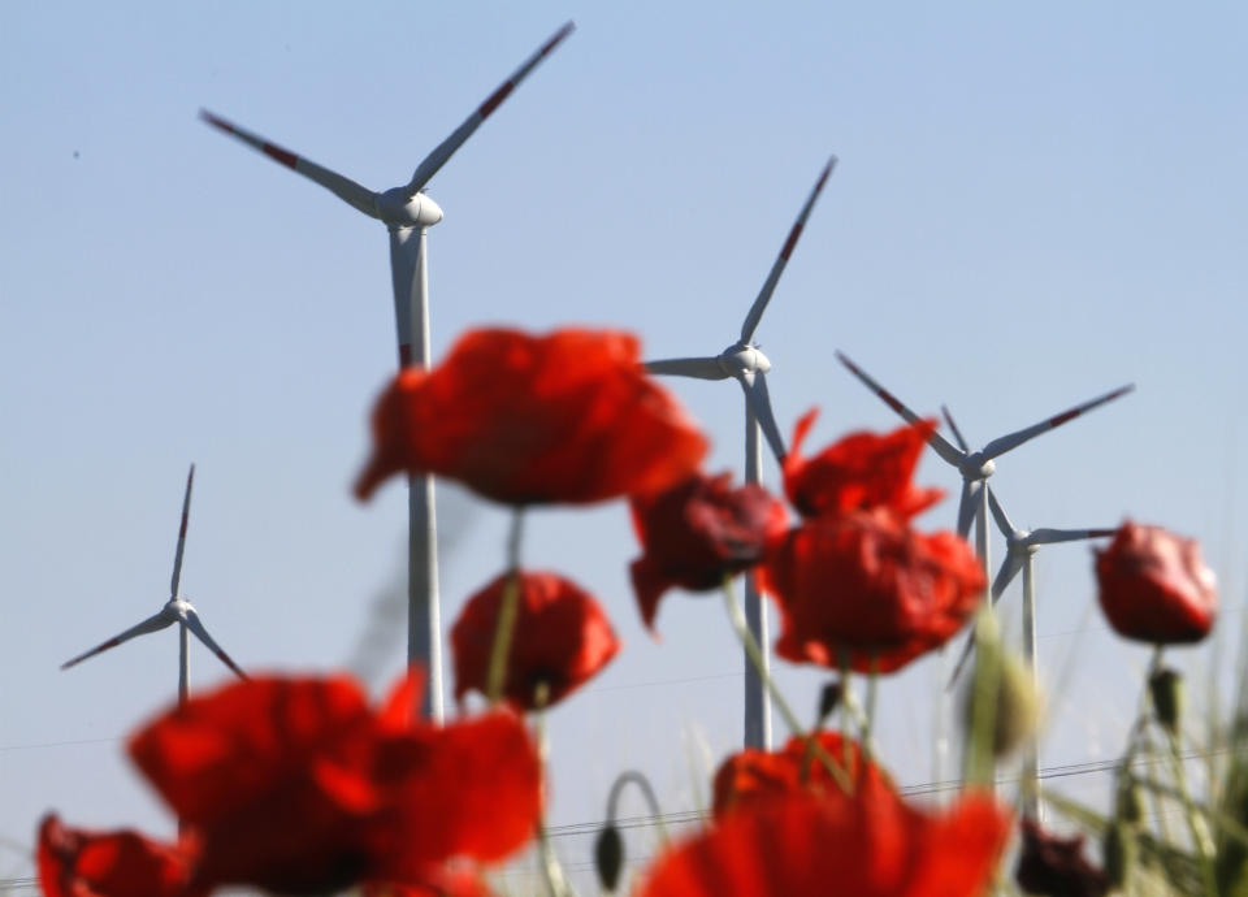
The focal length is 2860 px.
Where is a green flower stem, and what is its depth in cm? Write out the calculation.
Location: (776, 693)
Edges: (724, 576), (846, 792)
Apparent size = √((846 - 724)² + (792 - 576)²) = 248 px
Actual size ≈ 5.3 cm
Depth = focal length × actual size / apparent size = 2860 × 5.3 / 248 = 61.1 cm
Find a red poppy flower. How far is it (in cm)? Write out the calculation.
Location: (337, 787)
Edges: (134, 759), (540, 798)
Apparent size = √((540 - 134)² + (798 - 759)²) = 408 px
Actual size ≈ 6.8 cm
Depth = focal length × actual size / apparent size = 2860 × 6.8 / 408 = 47.7 cm
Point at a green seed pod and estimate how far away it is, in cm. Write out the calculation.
Location: (1009, 703)
Edges: (999, 645), (1012, 753)
Apparent size = √((1012 - 999)² + (753 - 645)²) = 109 px
Actual size ≈ 2.1 cm
Depth = focal length × actual size / apparent size = 2860 × 2.1 / 109 = 55.1 cm
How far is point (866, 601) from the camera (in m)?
0.592
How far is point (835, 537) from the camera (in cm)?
60.0
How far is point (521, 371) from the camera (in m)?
0.531
